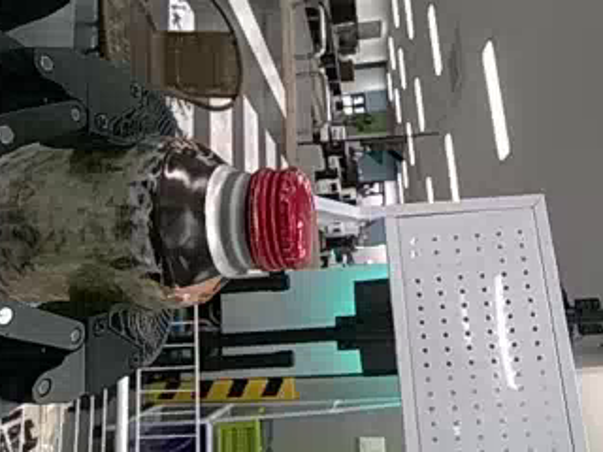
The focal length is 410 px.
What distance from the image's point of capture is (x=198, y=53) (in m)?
1.766

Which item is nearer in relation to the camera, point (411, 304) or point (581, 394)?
point (411, 304)

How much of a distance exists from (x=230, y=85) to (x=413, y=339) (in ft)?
5.057

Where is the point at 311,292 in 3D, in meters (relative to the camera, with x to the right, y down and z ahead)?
(0.056, 0.343, 2.098)

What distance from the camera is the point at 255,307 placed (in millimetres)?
2132

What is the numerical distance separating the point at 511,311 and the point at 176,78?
5.605 ft

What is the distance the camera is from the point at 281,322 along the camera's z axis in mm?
2089

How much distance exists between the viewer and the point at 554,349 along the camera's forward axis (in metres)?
0.440

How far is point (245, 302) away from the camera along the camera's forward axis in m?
2.149

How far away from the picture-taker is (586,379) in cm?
184.3

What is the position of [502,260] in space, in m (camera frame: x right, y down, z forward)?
(0.236, 0.041, 0.467)

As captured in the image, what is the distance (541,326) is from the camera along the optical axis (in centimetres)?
44.6

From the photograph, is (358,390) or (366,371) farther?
(358,390)

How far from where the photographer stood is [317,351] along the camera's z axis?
206.8 cm

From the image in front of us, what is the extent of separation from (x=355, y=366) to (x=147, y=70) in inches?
65.63

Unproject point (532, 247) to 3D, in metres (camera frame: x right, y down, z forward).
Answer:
(0.269, 0.025, 0.462)

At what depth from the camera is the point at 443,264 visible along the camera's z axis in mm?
474

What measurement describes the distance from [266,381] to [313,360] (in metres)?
0.254

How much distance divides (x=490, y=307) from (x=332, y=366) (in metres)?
1.700

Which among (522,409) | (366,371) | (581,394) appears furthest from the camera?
(581,394)

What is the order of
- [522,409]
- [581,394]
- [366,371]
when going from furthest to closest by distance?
[581,394]
[366,371]
[522,409]

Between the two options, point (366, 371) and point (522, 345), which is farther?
point (366, 371)

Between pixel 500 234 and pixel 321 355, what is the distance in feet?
5.644
